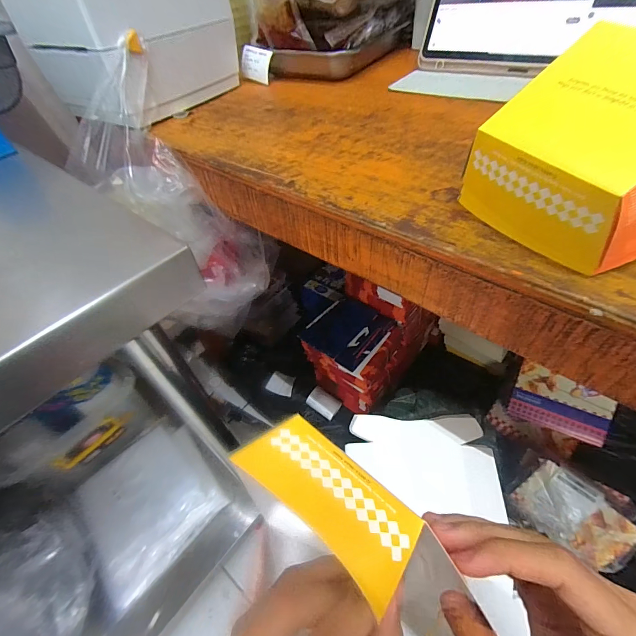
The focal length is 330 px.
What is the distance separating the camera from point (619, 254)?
0.596 feet

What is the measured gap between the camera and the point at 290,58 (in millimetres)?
514

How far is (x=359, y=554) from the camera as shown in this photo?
0.150 metres

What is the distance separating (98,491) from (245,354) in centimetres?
49.2

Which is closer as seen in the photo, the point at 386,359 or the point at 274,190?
the point at 274,190

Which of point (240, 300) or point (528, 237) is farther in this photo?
point (240, 300)

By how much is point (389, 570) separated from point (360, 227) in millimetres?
219

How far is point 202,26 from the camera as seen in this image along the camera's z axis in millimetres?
453

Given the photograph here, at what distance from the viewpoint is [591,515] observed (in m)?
0.602

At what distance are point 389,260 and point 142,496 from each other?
76.0 centimetres

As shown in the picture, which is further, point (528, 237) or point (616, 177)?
point (528, 237)

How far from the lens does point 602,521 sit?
0.597 m

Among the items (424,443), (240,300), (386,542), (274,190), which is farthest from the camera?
(240,300)

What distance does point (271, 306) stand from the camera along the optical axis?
3.322 ft

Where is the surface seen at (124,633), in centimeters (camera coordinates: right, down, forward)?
(-38.0, 61.9, 65.0)

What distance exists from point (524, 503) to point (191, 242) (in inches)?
29.93

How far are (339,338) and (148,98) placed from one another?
0.537m

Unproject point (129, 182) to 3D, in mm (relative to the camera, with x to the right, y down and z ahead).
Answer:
(-222, -159, 390)

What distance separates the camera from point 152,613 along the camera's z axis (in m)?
0.664

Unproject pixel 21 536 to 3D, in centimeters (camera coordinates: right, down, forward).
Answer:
(-51.3, 37.9, 57.3)

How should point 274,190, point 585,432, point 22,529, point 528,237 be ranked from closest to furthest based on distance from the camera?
point 528,237, point 274,190, point 22,529, point 585,432

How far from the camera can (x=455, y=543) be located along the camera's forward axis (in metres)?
0.167

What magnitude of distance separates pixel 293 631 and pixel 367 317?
69.0 centimetres
